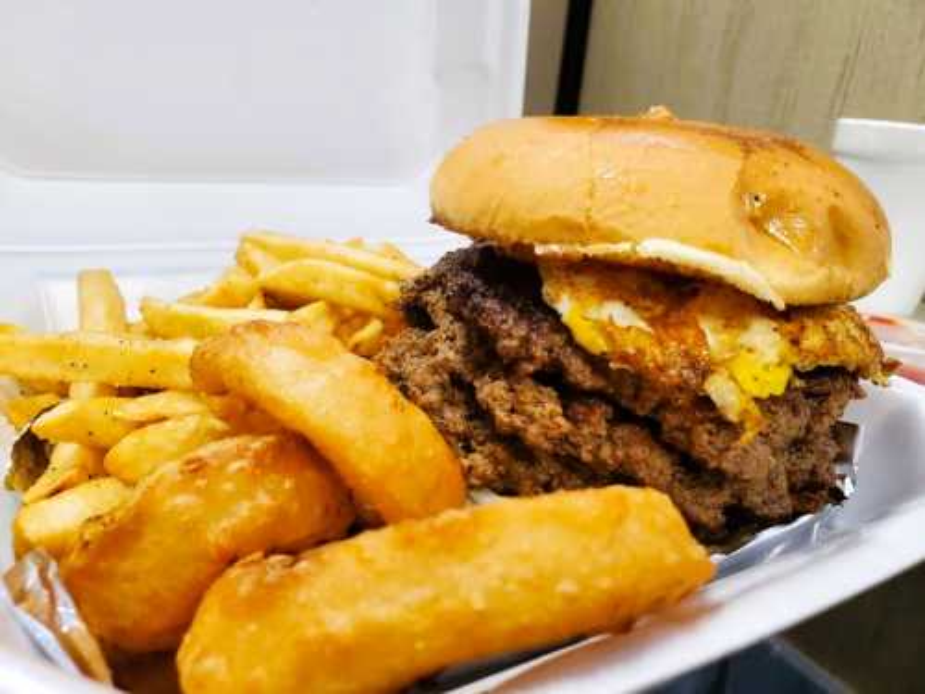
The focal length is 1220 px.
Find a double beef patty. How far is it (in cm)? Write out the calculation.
Pixel: (596, 406)
Opposite edges: (396, 335), (837, 495)
Span in pixels = sqrt((837 - 396)^2 + (495 - 335)^2) = 469 px
Real span: about 11.0 cm
Depth = focal length * real span / span in pixels = 1220 * 11.0 / 469 = 28.6 cm
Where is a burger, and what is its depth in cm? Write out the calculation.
Pixel: (648, 313)
Opposite edges: (404, 287), (877, 343)
Span in pixels = sqrt((877 - 404)^2 + (343 - 287)^2) = 476 px
Real span: about 10.9 cm
Depth = focal length * real span / span in pixels = 1220 * 10.9 / 476 = 27.9 cm
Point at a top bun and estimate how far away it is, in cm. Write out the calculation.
Pixel: (672, 202)
Opposite edges: (439, 169), (887, 235)
Span in pixels = sqrt((887 - 439)^2 + (235 - 169)^2) = 453 px
Real span: about 10.1 cm
Depth = focal length * real span / span in pixels = 1220 * 10.1 / 453 = 27.2 cm
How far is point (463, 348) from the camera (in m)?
0.302
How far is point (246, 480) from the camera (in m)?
0.245
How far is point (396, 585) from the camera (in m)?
0.216
